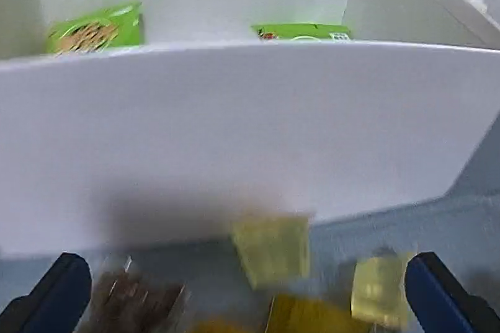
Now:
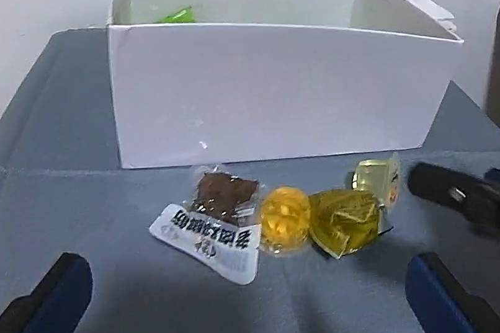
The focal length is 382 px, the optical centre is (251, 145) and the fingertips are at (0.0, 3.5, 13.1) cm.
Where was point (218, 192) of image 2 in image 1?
[118, 312]
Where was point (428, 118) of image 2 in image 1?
[464, 155]
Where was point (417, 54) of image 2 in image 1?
[454, 74]
